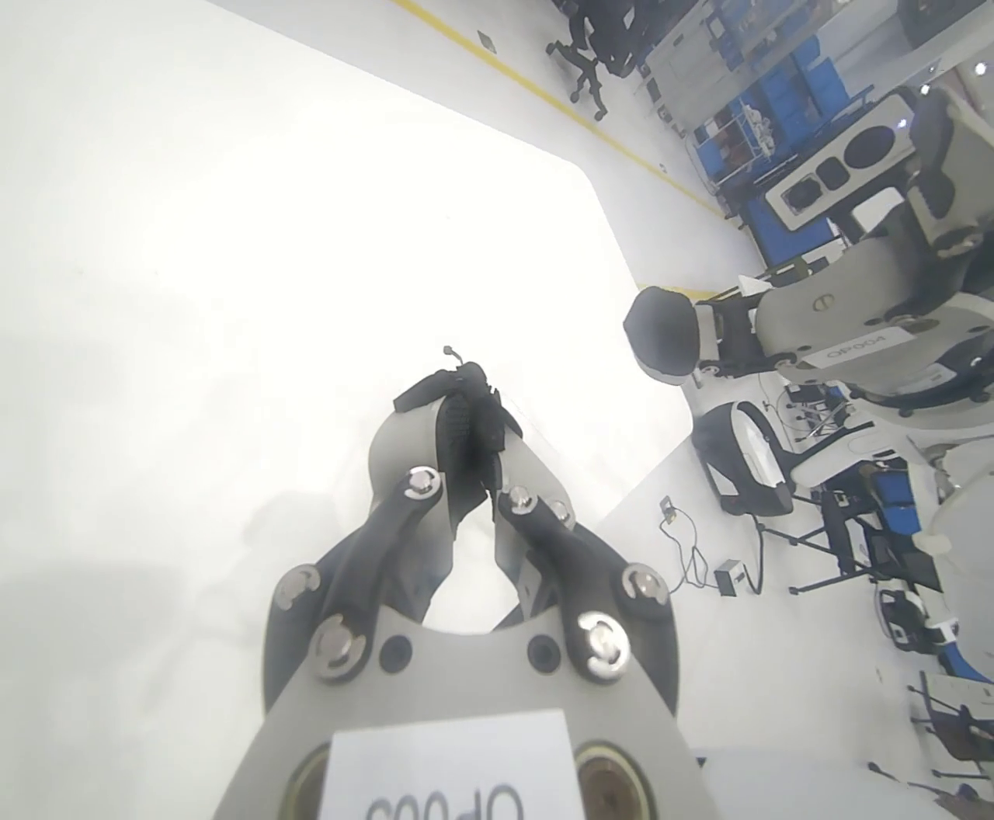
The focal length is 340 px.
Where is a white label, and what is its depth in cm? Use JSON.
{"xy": [509, 767], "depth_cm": 4.6}
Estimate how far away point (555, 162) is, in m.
0.65
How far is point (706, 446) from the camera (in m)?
2.22
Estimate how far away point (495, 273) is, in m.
0.44
